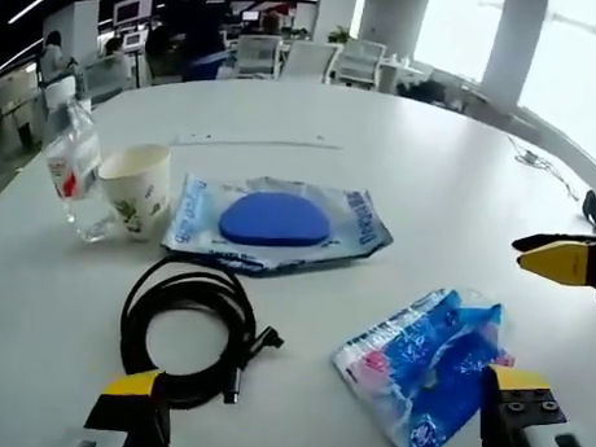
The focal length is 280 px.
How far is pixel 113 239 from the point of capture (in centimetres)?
25.2

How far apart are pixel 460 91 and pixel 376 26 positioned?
11.304 feet

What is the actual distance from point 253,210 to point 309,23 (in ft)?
18.522

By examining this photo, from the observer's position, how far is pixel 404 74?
2.684 metres

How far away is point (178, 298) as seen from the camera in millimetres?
201

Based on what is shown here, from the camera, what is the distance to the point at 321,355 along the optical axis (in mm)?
182

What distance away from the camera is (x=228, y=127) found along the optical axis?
496 millimetres

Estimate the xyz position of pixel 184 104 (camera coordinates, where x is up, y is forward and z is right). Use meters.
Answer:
(0.319, 0.629, -0.298)

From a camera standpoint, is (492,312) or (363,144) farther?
(363,144)

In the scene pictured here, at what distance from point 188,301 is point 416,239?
0.815ft

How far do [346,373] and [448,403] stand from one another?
0.273 feet

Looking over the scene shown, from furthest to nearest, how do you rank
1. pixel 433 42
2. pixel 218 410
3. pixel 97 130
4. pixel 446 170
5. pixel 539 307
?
pixel 433 42, pixel 97 130, pixel 446 170, pixel 539 307, pixel 218 410

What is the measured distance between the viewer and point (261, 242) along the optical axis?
0.845 feet

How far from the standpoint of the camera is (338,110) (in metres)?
0.646

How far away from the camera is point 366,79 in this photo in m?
2.863

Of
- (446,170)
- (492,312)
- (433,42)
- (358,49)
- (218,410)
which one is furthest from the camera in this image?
(433,42)

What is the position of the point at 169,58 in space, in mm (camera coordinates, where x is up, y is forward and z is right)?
(1302, 1675, -1004)

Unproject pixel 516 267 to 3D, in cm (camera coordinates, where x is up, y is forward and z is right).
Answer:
(-5.0, 27.8, 29.2)

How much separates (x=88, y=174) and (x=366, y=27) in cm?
619.4

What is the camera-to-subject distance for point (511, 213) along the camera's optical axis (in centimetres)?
38.7

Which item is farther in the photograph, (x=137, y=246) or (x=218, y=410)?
(x=137, y=246)

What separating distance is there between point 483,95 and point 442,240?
9.767 ft

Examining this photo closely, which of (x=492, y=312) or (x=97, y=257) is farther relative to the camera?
(x=97, y=257)
